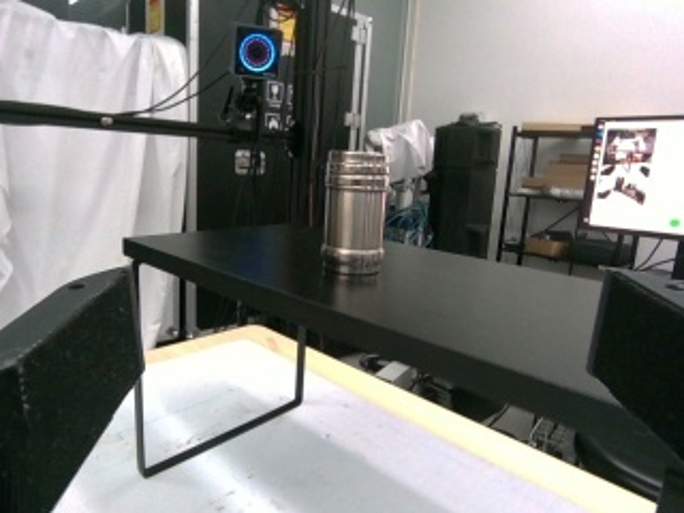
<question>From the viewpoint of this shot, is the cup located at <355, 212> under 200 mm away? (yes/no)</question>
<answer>No</answer>
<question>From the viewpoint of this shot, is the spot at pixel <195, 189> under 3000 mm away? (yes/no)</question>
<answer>Yes</answer>
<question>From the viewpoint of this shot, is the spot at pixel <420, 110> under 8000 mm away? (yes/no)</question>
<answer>Yes</answer>
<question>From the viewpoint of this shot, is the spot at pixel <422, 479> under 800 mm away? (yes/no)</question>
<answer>Yes</answer>
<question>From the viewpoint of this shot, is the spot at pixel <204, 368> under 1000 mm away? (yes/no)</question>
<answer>Yes</answer>
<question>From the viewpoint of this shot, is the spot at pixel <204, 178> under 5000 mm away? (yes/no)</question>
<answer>Yes</answer>
